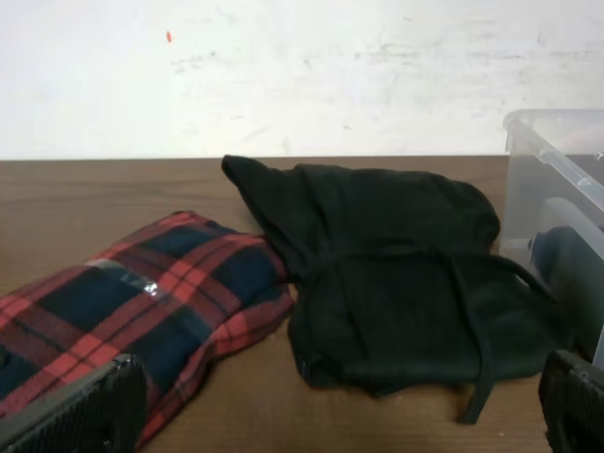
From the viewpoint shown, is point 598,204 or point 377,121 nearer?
point 598,204

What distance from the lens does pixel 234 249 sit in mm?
335

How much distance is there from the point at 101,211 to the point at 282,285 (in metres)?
0.285

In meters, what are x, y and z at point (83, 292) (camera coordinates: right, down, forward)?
(-0.144, 0.044, 0.285)

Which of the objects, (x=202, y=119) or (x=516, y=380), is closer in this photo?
(x=516, y=380)

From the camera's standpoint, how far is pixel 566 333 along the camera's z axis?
0.857 feet

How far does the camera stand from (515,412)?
25.2cm

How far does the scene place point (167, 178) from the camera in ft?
1.857

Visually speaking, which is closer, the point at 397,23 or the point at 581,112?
the point at 581,112

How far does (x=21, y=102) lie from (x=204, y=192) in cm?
30.4

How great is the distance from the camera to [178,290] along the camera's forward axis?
0.293 meters

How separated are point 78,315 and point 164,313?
0.167ft

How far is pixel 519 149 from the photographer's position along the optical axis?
1.059ft

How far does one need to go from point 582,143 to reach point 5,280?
0.539 metres

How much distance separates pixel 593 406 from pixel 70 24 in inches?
25.65

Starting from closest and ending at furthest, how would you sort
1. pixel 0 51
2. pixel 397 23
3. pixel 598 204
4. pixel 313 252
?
pixel 598 204, pixel 313 252, pixel 397 23, pixel 0 51

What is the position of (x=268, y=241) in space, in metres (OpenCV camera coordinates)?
(-0.027, 0.013, 0.349)

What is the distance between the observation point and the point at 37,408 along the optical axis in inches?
2.92

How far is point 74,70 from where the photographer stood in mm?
572

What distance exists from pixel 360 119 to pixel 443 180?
0.198 meters

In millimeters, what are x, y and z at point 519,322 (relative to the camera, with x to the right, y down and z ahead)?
(144, 63, 262)

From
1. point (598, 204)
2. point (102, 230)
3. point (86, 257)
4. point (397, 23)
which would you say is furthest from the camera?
point (397, 23)

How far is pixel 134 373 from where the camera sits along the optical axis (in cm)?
10.0
